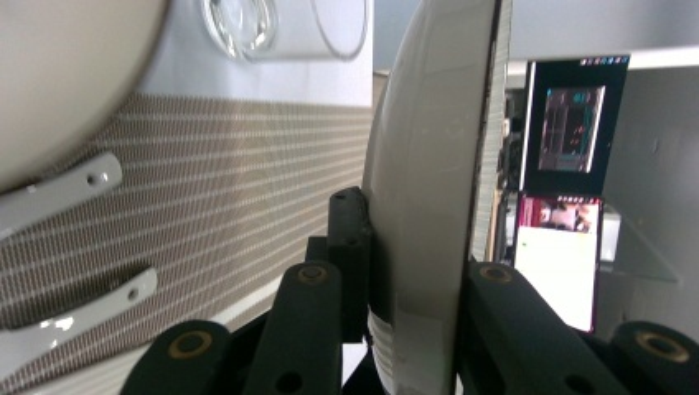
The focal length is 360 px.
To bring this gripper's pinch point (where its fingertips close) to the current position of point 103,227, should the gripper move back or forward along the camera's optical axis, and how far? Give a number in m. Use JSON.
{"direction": "forward", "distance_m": 0.069}

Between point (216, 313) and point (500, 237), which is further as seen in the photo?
point (500, 237)

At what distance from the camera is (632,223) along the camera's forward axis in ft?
11.187

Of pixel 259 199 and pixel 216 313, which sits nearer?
pixel 216 313

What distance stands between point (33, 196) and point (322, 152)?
9.91 inches

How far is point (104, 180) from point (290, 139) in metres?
0.168

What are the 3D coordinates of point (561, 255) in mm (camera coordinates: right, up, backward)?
(921, -256, -1543)

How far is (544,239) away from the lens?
5.193 ft

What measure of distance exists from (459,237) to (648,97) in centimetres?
416.2

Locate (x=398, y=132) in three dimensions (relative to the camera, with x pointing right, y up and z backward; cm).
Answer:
(1.0, 1.3, -7.3)

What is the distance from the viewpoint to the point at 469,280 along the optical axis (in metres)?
0.071

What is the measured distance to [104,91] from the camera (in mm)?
176

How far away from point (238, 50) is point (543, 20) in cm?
162.3

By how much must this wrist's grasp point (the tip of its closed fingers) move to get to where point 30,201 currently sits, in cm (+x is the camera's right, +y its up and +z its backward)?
(-13.7, 0.5, -3.1)

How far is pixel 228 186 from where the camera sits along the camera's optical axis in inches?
10.13

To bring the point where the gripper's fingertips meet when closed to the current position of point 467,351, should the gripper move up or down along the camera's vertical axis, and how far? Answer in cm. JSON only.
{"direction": "down", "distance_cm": 2.4}

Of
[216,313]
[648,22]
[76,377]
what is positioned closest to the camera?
[76,377]

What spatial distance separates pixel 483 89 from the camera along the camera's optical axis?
64 millimetres

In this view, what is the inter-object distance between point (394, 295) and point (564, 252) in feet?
5.734

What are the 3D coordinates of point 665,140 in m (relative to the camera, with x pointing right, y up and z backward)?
(2.817, 0.501, -3.166)

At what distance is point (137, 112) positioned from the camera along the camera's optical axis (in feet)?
0.632

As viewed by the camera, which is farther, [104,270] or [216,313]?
[216,313]

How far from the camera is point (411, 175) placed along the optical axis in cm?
6.9

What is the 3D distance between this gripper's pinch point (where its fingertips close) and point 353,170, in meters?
0.328

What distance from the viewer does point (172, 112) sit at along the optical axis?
21.1cm

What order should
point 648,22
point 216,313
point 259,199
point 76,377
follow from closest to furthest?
point 76,377 < point 216,313 < point 259,199 < point 648,22

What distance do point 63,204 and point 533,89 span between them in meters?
1.731
